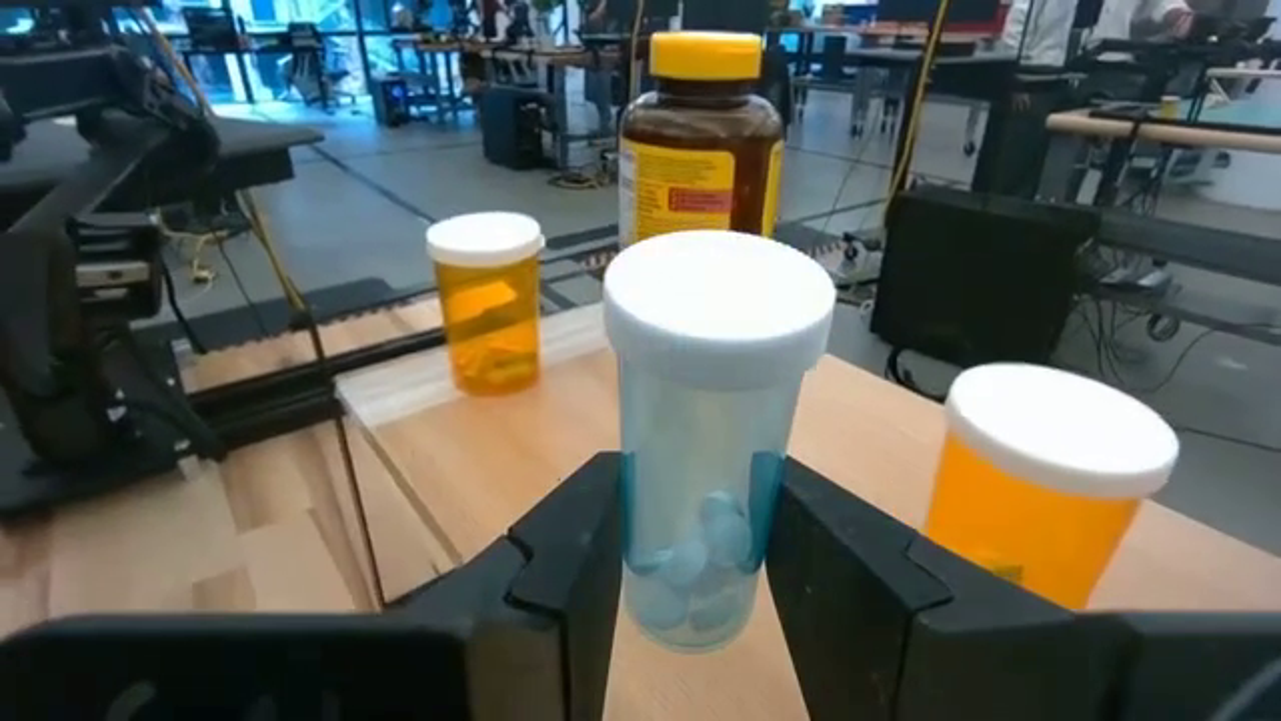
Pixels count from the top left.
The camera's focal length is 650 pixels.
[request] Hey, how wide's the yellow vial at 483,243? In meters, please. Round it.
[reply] It's about 0.04 m across.
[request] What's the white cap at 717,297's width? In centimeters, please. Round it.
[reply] Close to 3 cm.
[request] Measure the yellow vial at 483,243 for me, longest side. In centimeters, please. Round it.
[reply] It's about 8 cm long.
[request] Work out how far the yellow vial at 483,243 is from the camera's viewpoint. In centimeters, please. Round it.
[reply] Roughly 25 cm.
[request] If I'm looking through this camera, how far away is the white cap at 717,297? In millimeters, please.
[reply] It's about 78 mm away.
